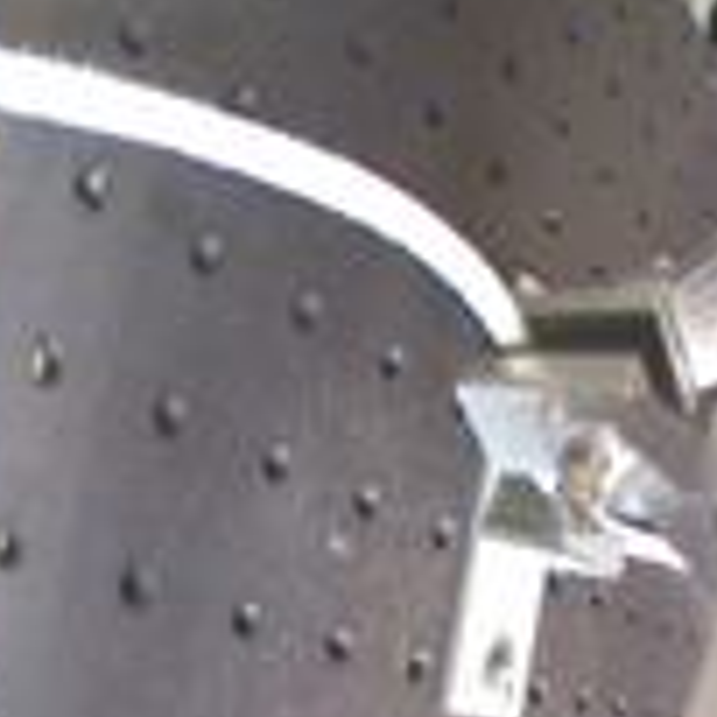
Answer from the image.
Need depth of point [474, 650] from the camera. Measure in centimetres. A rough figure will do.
about 18 cm
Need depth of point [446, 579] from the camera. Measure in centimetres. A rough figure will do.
about 18 cm
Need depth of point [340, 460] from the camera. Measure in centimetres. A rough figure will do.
about 16 cm
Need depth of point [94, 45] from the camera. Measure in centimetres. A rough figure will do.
about 13 cm
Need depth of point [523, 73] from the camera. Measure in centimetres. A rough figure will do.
about 21 cm
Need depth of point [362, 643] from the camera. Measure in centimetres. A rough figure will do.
about 17 cm
